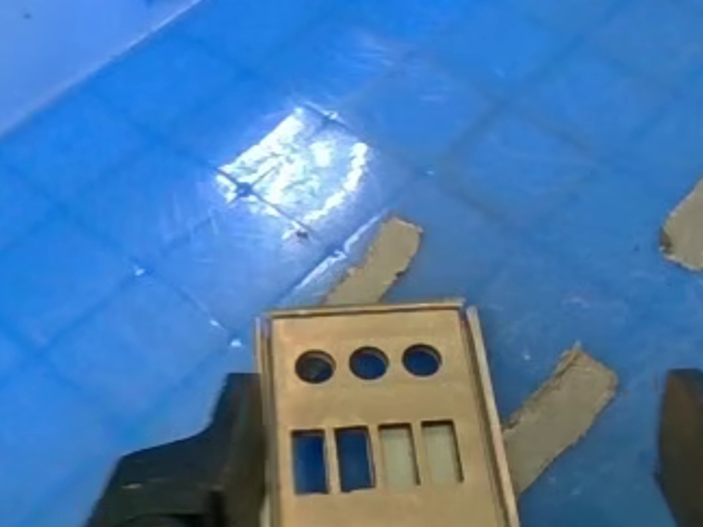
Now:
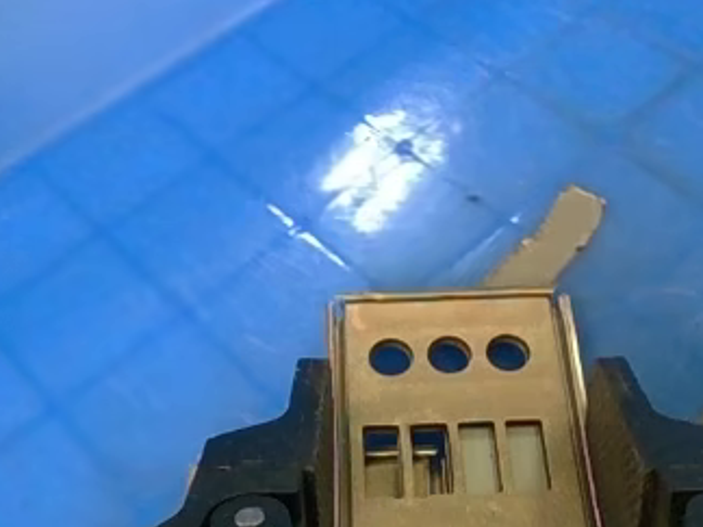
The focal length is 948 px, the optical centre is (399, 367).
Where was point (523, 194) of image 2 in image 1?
[350, 227]
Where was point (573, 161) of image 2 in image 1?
[394, 195]
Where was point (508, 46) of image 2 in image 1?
[337, 91]
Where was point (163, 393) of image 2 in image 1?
[17, 432]
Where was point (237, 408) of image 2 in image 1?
[87, 441]
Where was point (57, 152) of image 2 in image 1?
out of view
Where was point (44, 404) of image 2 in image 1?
out of view
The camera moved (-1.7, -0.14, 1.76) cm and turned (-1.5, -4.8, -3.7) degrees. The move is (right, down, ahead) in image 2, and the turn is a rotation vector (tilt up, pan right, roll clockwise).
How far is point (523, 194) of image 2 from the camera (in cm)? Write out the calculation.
Match in image 1: (350, 227)
Lens distortion: small
Without the rotation = (350, 227) rotated by (1.5, 4.8, 3.7) degrees = (439, 201)
Parallax in x = 439 - 523 = -84 px
Pixels from centre = 439 - 399 = 40 px
Depth = (focal length * move right - pixels from centre * move ahead) / parallax = (948 * (-1.7) - 40 * 1.76) / (-84) = (-1611.6 - 70.4) / (-84) = -1682 / (-84) = 20.0 cm
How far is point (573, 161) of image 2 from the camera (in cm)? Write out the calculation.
Match in image 1: (394, 195)
Lens distortion: small
Without the rotation = (394, 195) rotated by (1.5, 4.8, 3.7) degrees = (486, 171)
Parallax in x = 486 - 573 = -87 px
Pixels from centre = 486 - 399 = 87 px
Depth = (focal length * move right - pixels from centre * move ahead) / parallax = (948 * (-1.7) - 87 * 1.76) / (-87) = (-1611.6 - 153.12) / (-87) = -1764.72 / (-87) = 20.3 cm
